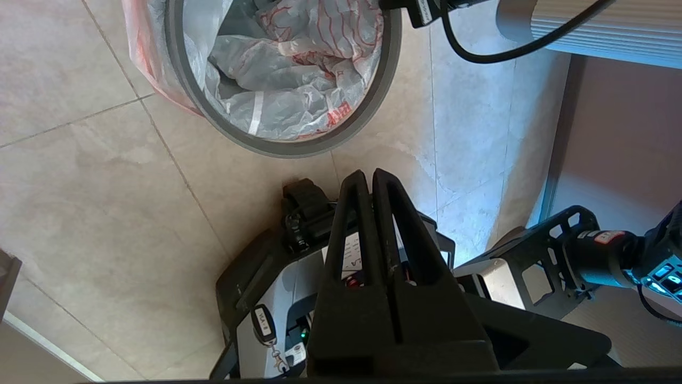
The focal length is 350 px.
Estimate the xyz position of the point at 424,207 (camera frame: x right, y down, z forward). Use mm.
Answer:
(259, 31, 1064)

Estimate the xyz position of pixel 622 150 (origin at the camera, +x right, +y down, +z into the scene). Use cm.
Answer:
(86.4, -14.2, 104.8)

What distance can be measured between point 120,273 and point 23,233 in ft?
0.55

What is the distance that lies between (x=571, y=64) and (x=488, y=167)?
39.8 centimetres

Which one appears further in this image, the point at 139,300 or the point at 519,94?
the point at 519,94

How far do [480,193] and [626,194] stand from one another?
0.44m

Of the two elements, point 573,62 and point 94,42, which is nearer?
point 94,42

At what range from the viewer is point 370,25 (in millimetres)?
395

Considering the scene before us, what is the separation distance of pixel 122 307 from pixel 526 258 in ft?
2.55

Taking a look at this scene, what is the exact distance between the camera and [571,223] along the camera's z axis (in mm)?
597

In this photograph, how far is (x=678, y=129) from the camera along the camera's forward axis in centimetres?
90.6

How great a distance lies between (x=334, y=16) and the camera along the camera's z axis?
1.354 feet

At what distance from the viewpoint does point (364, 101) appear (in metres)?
0.41

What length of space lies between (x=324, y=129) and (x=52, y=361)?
2.327 feet

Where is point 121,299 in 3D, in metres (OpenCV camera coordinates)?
(-0.448, 0.210, 0.705)

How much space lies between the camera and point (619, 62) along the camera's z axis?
37.65 inches

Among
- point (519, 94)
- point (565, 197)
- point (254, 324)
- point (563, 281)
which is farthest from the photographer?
point (565, 197)

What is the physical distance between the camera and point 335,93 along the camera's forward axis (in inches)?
16.26

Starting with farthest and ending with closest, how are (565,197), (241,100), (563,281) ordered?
(565,197)
(563,281)
(241,100)

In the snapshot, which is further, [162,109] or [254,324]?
[162,109]

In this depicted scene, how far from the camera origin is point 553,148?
125.0 cm

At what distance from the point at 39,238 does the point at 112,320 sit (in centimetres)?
23.1

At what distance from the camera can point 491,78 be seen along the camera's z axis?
0.96m
